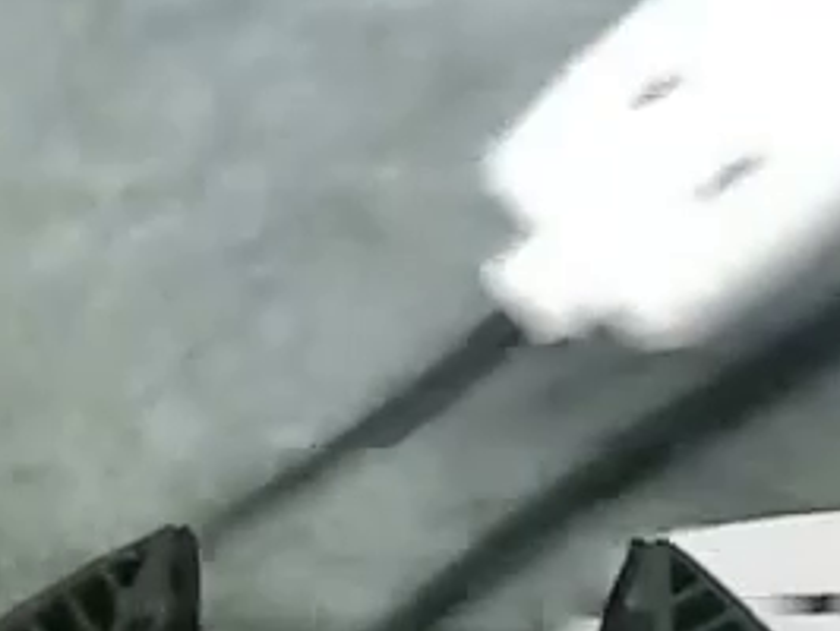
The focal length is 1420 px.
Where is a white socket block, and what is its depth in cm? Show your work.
Location: (753, 99)
Endpoints: (642, 1), (838, 236)
Size in pixels = √((838 - 642)² + (236 - 1)²) = 306 px
True size ≈ 3.3 cm
Depth = focal length × true size / size in pixels = 1420 × 3.3 / 306 = 15.3 cm
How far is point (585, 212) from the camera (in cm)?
15.2
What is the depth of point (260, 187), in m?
0.18
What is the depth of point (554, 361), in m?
0.17
